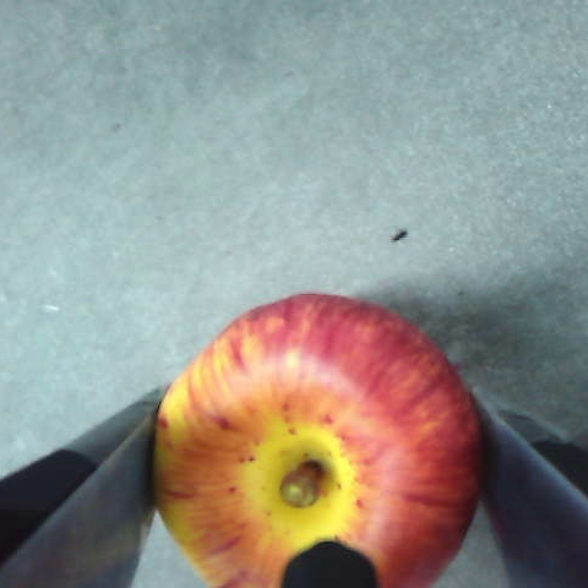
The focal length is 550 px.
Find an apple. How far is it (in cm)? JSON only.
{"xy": [324, 423], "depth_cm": 9.9}
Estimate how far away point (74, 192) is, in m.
0.181
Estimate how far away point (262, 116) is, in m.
0.174
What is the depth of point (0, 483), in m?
0.085
